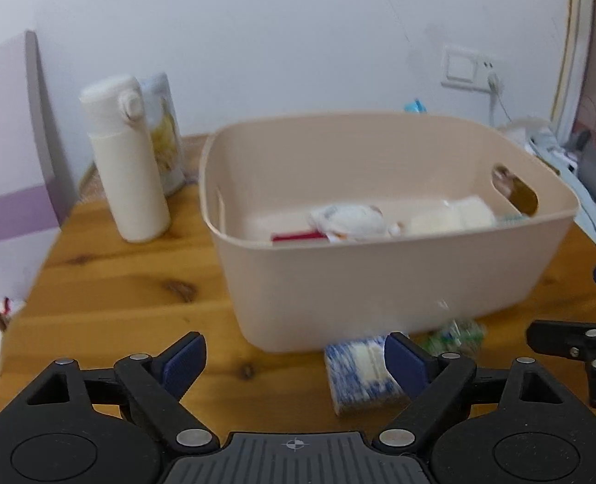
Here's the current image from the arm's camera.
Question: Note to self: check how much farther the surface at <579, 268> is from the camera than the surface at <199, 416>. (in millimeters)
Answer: about 104 millimeters

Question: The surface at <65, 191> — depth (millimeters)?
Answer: about 562 millimeters

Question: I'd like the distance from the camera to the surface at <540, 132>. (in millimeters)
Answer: about 673 millimeters

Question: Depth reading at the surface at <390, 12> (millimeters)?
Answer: about 510 millimeters

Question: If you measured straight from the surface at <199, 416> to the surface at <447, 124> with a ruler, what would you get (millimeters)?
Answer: about 369 millimeters

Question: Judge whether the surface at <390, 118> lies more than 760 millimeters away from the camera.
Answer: no

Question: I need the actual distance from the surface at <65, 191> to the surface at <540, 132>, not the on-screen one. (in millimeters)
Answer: about 1085 millimeters

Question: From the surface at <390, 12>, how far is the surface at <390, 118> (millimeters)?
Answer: about 348 millimeters

